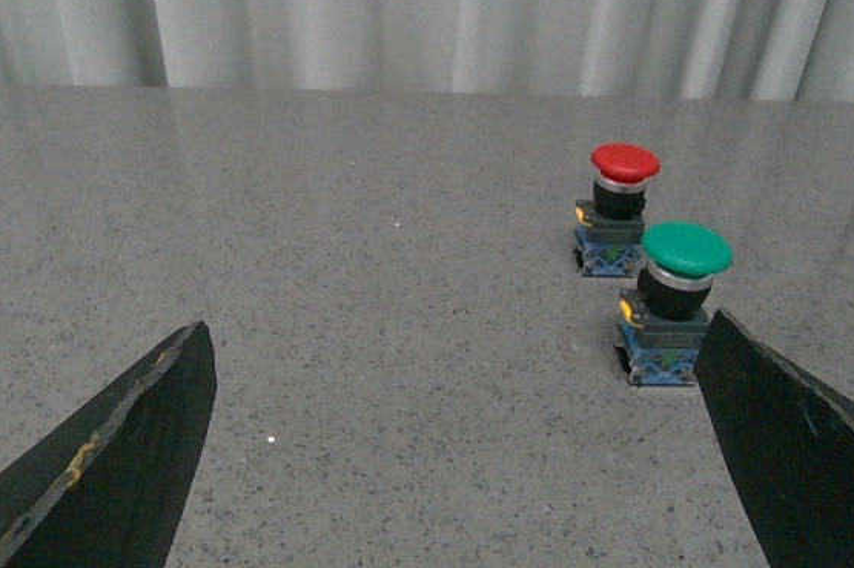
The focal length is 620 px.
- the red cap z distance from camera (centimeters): 34.6
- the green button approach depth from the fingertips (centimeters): 14.2
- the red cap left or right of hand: right
